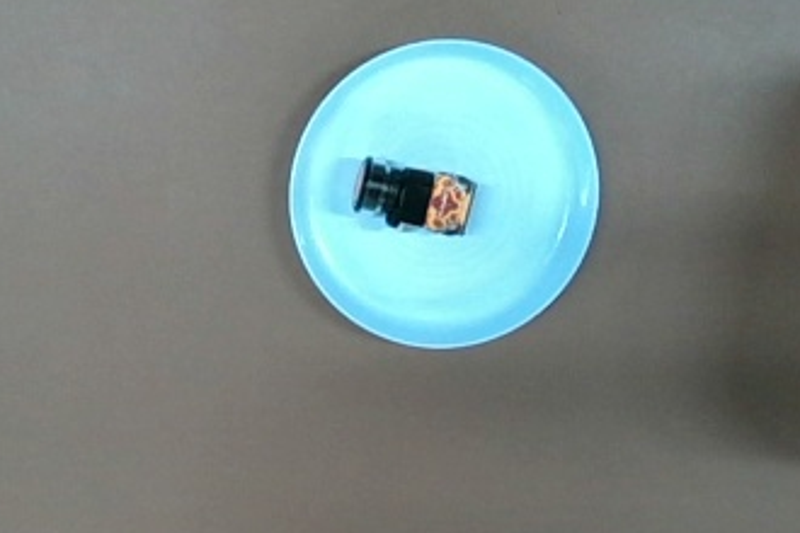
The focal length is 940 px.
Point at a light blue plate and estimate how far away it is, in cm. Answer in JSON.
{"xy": [447, 105], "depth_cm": 57.1}
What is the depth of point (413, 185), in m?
0.55
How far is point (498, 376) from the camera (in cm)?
60.6
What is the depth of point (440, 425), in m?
0.61
